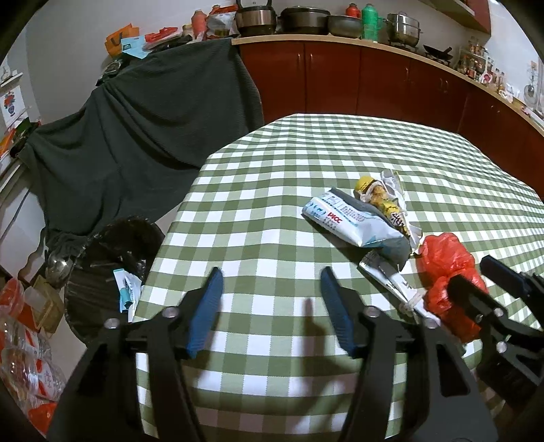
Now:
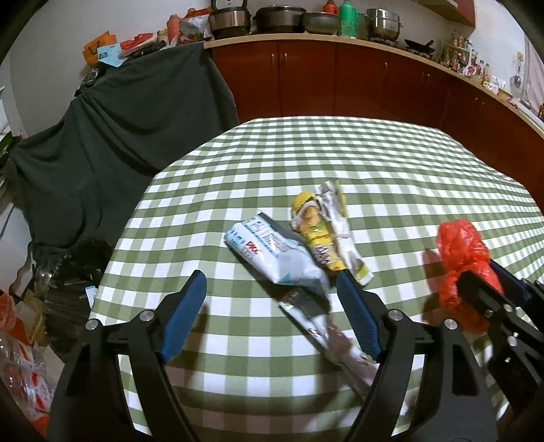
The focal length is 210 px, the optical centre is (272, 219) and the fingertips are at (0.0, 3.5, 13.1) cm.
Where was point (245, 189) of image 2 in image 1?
[309, 171]
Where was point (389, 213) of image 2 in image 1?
[429, 200]
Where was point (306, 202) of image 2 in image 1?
[372, 182]
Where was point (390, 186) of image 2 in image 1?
[428, 178]
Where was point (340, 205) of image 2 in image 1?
[399, 187]
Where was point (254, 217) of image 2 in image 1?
[327, 193]
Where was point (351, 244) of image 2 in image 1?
[408, 221]
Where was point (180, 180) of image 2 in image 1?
[240, 160]
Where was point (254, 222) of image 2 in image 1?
[328, 196]
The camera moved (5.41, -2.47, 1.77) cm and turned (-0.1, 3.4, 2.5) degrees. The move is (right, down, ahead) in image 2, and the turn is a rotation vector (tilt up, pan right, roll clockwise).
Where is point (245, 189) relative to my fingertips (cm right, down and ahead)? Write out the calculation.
Same point in image 1: (309, 171)
Lens distortion: small
Without the rotation = (309, 171) rotated by (0.1, -3.4, -2.5) degrees = (294, 170)
Shift in x = 294 − 245 = 49 px
Pixels from centre = 294 − 272 = 22 px
Depth = (focal length × move right − pixels from centre × move ahead) ÷ shift = (210 × 5.41 − 22 × 1.77) ÷ 49 = (1136.1 − 38.94) ÷ 49 = 1097.16 ÷ 49 = 22.4 cm
Right of the camera = (x − centre x) × depth ÷ focal length = (245 − 272) × 22.4 ÷ 210 = -2.9 cm
Down from the camera = (y − centre y) × depth ÷ focal length = (189 − 219) × 22.4 ÷ 210 = -3.2 cm
From the fingertips = (right, down, depth) − fingertips = (-2.9, -3.2, 22.4) − (0.0, 3.5, 13.1) = (-2.9, -6.7, 9.3) cm
Between the fingers? no
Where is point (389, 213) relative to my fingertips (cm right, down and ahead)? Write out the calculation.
Same point in image 1: (429, 200)
Lens distortion: too large to triangulate
Depth ≈ 18.6 cm
Right of the camera ≈ 11.7 cm
Down from the camera ≈ -0.6 cm
From the fingertips = (right, down, depth) − fingertips = (11.7, -0.6, 18.6) − (0.0, 3.5, 13.1) = (11.7, -4.1, 5.5) cm
Between the fingers? no
